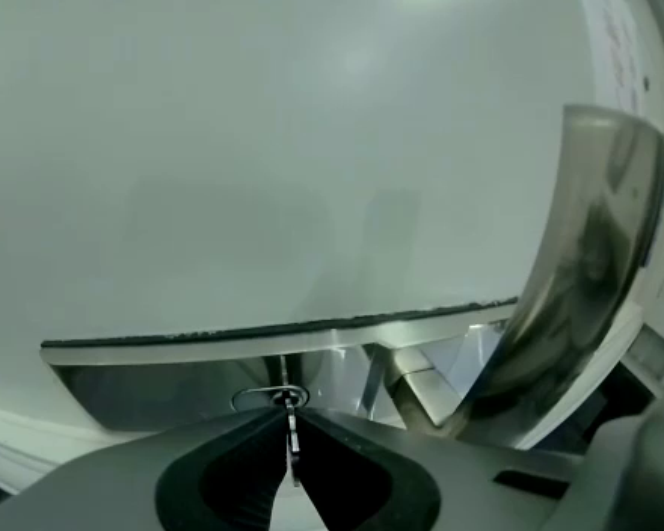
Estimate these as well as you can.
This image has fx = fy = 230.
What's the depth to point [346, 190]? 8.0 centimetres
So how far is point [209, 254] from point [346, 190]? 5.2 centimetres
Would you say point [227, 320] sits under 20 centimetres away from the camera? yes
